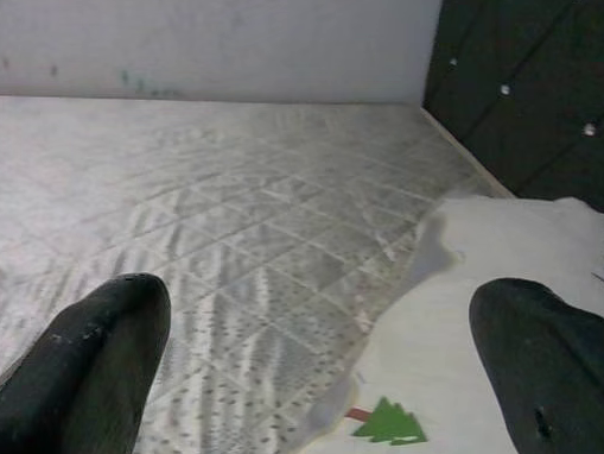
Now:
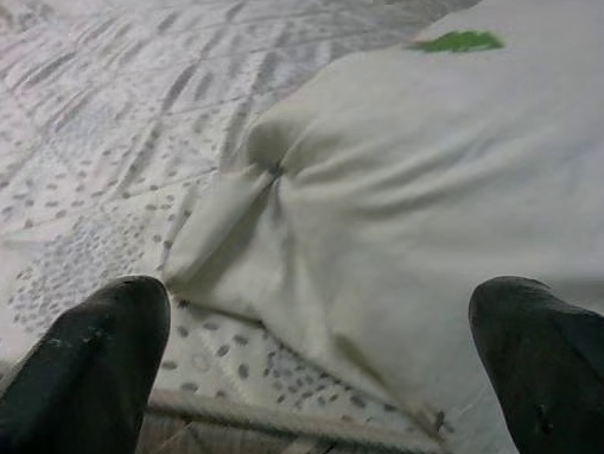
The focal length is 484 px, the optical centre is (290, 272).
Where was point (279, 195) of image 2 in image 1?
out of view
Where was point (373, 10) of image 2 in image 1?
[293, 213]
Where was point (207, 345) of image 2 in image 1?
out of view
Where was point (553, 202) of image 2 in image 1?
out of view
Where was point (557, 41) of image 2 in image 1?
[465, 432]
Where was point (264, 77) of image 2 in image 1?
[218, 331]
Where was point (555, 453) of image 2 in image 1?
on the gripper
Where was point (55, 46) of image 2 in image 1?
[20, 327]
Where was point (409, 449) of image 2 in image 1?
out of view
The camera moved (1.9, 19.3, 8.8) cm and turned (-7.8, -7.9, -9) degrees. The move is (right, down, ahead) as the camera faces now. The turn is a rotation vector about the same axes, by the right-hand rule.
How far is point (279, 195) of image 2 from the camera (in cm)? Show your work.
Same point in image 1: out of view, so can't triangulate
Estimated depth ≈ 26.8 cm
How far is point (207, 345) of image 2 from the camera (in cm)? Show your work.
Same point in image 1: out of view, so can't triangulate
Estimated depth ≈ 26.8 cm
